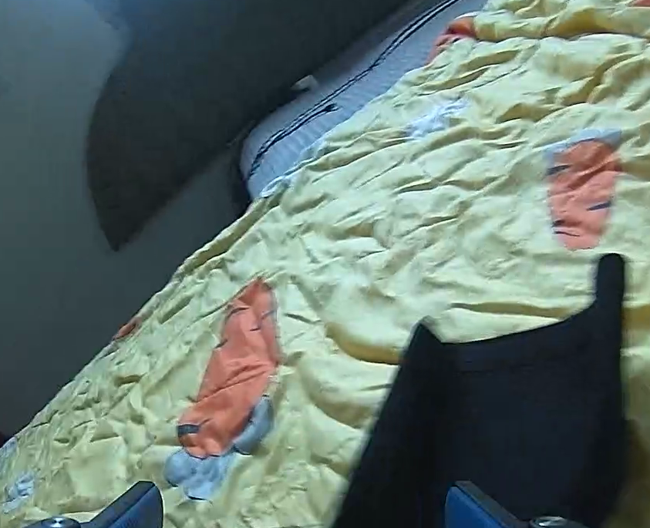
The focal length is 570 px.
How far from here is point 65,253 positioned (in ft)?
4.654

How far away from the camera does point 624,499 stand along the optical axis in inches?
6.32

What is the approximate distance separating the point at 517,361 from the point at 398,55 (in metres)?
0.884

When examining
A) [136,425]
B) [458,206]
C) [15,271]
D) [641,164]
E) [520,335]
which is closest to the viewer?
[520,335]

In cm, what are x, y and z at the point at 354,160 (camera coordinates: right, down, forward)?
(3.0, -10.9, 59.9)

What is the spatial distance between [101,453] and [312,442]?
0.960ft

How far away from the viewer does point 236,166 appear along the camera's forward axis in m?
1.370

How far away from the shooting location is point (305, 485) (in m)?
0.276

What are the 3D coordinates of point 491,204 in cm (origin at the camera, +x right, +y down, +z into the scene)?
(10.3, -3.9, 34.9)

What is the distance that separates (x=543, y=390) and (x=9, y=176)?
1474mm

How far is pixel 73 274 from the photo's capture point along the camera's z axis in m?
1.440

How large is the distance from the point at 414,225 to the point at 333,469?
188 mm

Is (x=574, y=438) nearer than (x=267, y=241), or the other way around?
(x=574, y=438)

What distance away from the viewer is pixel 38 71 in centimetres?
126.7

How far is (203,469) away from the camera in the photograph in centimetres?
35.3

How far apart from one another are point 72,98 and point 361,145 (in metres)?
1.002

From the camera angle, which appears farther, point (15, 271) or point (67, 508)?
point (15, 271)

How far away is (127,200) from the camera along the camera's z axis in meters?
1.376

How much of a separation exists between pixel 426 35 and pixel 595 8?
0.573 metres

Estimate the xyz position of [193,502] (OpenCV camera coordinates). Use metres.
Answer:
(-0.082, 0.147, 0.332)

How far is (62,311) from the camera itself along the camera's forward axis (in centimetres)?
146.5

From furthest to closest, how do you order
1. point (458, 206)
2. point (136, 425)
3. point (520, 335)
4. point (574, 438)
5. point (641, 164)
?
1. point (136, 425)
2. point (458, 206)
3. point (641, 164)
4. point (520, 335)
5. point (574, 438)

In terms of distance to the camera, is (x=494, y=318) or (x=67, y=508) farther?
(x=67, y=508)
